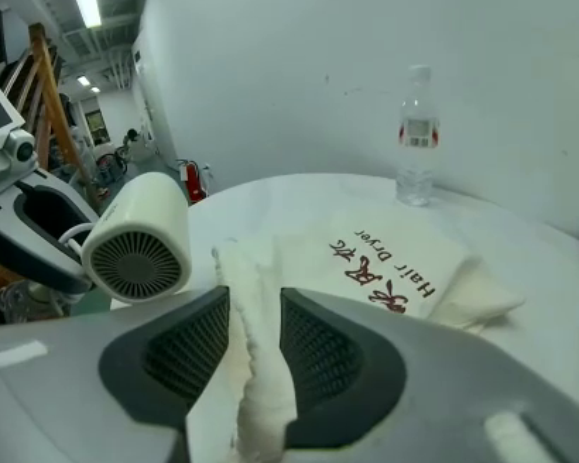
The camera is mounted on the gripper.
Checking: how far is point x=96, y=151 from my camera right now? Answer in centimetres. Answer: 261.9 cm
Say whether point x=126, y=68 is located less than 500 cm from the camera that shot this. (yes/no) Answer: Yes
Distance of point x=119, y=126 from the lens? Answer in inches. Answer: 117.5 in
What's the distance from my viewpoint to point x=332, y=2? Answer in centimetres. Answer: 31.3 cm
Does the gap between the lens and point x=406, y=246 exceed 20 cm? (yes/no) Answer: Yes
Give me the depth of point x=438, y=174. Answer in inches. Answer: 15.3 in
